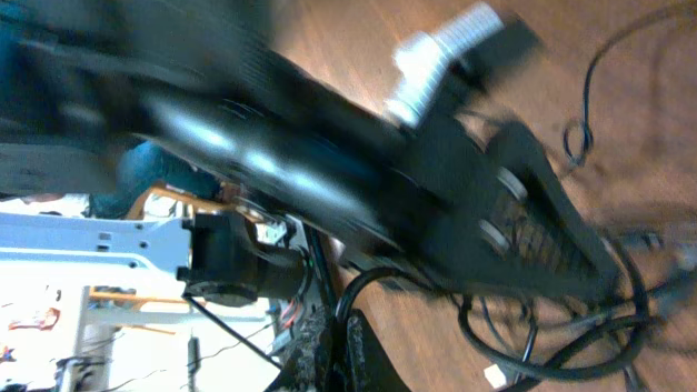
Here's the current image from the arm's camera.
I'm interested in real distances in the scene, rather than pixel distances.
how far apart pixel (377, 234) and pixel (668, 86)
Roughly 27.3cm in a straight line.
Depth estimate for pixel (377, 234), please.
I'd say 11.0cm.
Tell me which of pixel (152, 41) and pixel (667, 230) sits nearer to the lens.
The closer one is pixel (152, 41).
What is the distance between the camera and pixel (668, 86)?
It's about 25.3cm away.
